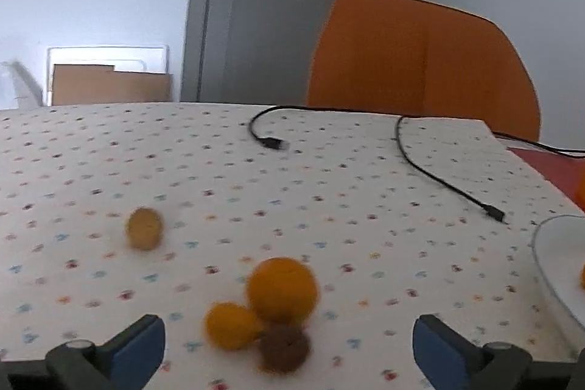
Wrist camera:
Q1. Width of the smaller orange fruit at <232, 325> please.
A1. 2.8 cm

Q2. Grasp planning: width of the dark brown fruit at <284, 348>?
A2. 2.5 cm

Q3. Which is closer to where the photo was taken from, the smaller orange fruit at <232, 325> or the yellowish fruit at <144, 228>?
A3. The smaller orange fruit

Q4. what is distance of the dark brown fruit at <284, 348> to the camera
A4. 20.8 cm

